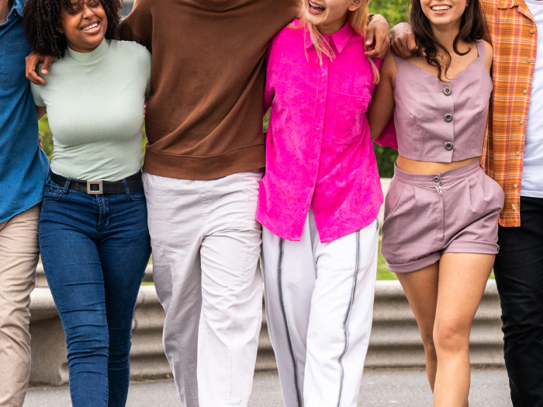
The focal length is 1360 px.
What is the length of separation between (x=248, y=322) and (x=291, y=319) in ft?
0.59

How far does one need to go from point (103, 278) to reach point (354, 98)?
1.24 metres

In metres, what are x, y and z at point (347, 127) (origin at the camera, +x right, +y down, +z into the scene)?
(0.30, -0.30, 5.43)

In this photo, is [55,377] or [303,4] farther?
[55,377]

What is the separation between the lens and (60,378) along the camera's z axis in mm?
8055

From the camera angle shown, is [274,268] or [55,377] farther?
[55,377]

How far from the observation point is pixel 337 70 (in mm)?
5414

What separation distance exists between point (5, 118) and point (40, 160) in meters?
0.24

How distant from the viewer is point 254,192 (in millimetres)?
5483

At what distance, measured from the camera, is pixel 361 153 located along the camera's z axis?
550 cm

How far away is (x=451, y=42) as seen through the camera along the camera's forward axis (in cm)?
554

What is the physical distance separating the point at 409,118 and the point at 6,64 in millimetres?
1633

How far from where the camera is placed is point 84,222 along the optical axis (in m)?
5.38

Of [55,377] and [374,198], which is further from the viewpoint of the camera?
[55,377]

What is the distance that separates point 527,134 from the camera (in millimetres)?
5569

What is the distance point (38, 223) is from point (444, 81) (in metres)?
1.71

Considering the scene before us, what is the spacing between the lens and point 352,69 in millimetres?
5434

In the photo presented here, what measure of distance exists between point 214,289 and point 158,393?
258cm

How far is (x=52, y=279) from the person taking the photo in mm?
5349

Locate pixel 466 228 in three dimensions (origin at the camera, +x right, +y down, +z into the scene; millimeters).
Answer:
(759, 96, 5405)

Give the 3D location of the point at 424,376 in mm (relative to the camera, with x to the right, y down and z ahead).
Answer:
(937, 1062, 8505)
